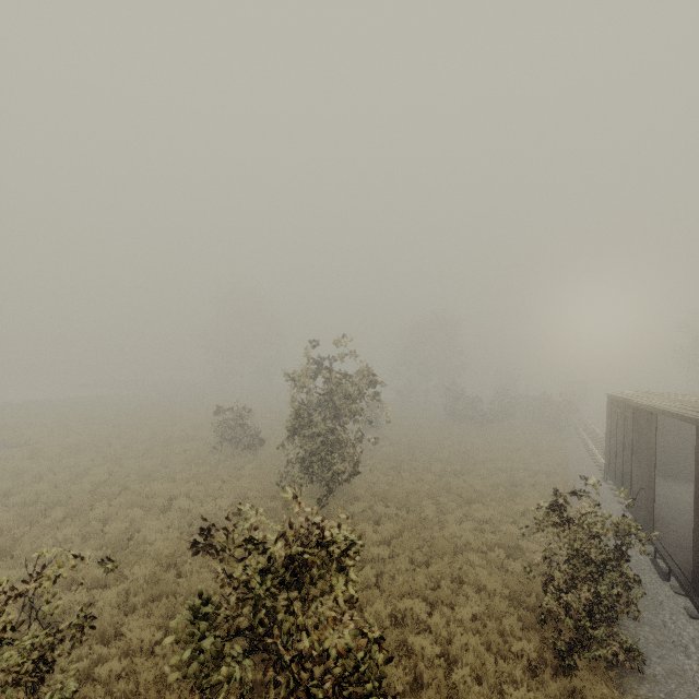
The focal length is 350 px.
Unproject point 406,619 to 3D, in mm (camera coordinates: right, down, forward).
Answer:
(1369, 6453, 8344)

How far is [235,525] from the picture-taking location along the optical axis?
580 centimetres

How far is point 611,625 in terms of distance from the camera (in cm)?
700

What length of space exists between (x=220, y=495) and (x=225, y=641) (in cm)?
993

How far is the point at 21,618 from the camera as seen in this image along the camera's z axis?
724 cm

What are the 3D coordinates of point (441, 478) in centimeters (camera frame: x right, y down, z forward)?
(507, 712, 1922)

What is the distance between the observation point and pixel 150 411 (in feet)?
104

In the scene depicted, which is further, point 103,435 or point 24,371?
point 24,371

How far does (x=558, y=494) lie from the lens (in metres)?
7.86

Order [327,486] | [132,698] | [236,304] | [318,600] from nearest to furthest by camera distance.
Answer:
[318,600] < [132,698] < [327,486] < [236,304]

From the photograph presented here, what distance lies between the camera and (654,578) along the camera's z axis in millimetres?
9773

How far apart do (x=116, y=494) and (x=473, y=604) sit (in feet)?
44.0

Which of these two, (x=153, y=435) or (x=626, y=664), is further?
(x=153, y=435)

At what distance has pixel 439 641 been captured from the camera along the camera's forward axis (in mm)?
7656

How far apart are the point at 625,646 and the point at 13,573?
13665mm

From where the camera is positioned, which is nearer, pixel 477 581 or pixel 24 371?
pixel 477 581

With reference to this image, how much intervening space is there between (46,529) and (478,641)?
40.9 ft

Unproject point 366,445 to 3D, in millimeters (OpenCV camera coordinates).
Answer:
(1192, 6729, 24609)

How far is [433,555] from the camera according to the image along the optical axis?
10.8m

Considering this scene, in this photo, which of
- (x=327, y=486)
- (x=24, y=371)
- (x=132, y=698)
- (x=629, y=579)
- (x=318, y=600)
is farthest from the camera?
(x=24, y=371)

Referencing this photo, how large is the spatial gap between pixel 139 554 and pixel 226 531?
6.52 m

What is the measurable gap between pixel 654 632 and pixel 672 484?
949cm

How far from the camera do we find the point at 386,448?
80.3ft
